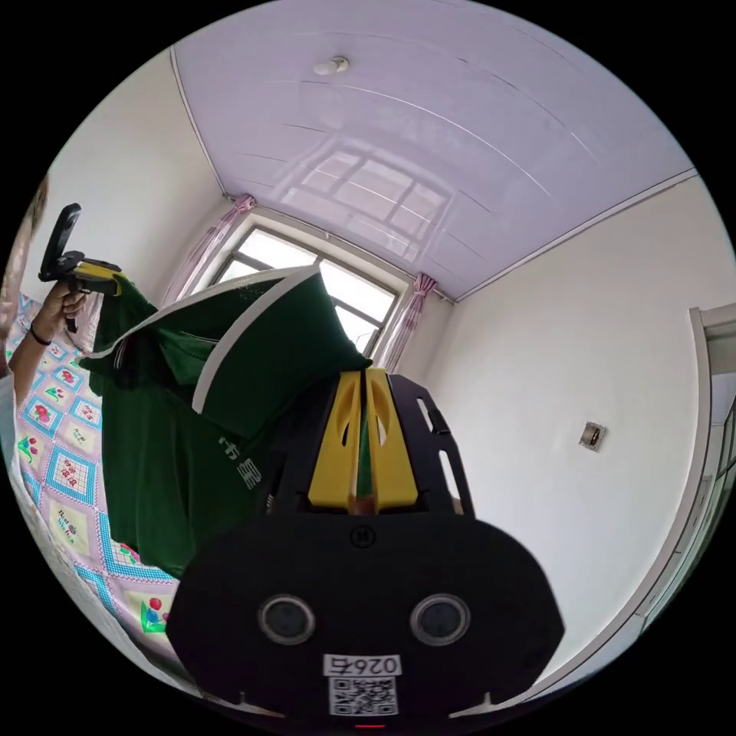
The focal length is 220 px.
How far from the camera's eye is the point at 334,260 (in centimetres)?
267.9

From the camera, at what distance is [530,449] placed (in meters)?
0.936

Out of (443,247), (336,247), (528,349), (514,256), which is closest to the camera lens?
(528,349)

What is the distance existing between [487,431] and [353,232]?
8.127 feet

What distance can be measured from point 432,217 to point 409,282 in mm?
1022

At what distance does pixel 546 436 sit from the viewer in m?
0.876

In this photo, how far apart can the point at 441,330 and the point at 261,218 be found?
9.523ft

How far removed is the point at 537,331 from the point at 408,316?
4.917 ft

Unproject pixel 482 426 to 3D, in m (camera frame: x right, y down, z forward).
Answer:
(0.783, 0.349, 1.375)

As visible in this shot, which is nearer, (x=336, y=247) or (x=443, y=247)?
(x=443, y=247)

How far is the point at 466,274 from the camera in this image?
2.084 meters

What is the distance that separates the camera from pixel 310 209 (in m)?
2.113

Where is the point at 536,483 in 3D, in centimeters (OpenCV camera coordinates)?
(82.2, 52.8, 81.0)

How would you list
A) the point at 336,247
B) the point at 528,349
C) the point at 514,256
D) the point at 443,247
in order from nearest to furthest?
1. the point at 528,349
2. the point at 514,256
3. the point at 443,247
4. the point at 336,247

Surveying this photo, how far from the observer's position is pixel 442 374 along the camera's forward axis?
7.181 feet

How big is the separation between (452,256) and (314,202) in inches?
65.23

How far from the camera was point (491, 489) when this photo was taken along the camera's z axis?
3.460ft

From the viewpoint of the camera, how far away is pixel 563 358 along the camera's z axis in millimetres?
933

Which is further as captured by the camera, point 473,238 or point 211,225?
point 211,225

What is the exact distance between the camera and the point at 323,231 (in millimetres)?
2428

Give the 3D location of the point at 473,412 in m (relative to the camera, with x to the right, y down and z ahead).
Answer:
(0.779, 0.274, 1.521)

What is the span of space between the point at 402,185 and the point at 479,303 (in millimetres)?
1357
